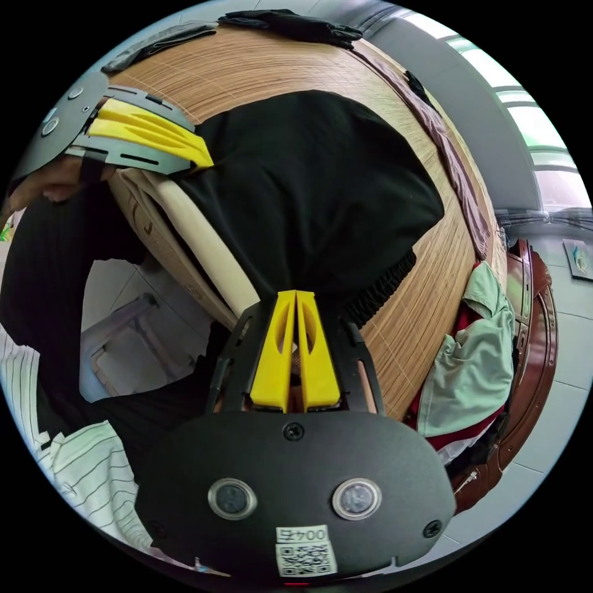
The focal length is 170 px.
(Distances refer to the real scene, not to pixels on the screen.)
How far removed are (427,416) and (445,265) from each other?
1.254ft

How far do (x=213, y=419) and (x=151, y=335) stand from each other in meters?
0.754

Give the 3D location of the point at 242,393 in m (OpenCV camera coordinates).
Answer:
(-0.021, 0.037, 0.060)

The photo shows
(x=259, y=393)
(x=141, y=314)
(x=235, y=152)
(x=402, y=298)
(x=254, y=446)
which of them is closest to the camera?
(x=254, y=446)

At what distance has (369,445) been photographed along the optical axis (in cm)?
3.9

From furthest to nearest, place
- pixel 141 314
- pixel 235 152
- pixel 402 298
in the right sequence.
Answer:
1. pixel 141 314
2. pixel 402 298
3. pixel 235 152

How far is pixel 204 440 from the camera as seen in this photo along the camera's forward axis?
4.0cm

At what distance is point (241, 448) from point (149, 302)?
2.552ft

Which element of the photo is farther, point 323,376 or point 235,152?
point 235,152

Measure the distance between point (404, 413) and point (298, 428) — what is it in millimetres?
466

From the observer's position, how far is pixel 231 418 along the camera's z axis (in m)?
0.047

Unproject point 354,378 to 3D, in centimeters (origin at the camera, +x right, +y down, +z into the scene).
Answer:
(2.4, 3.3, 6.5)

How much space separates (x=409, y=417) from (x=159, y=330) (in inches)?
35.63

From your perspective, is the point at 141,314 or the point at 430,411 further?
the point at 141,314

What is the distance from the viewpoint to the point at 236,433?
0.141 ft

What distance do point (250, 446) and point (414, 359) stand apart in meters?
0.396

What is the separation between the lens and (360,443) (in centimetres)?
4.0

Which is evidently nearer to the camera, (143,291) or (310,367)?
(310,367)

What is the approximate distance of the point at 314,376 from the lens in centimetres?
6.7

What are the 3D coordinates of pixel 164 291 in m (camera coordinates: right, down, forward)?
(-0.536, -0.034, 0.584)

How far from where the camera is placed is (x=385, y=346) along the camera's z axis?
265 mm

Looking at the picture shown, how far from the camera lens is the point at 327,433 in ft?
0.142

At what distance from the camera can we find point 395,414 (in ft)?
1.017
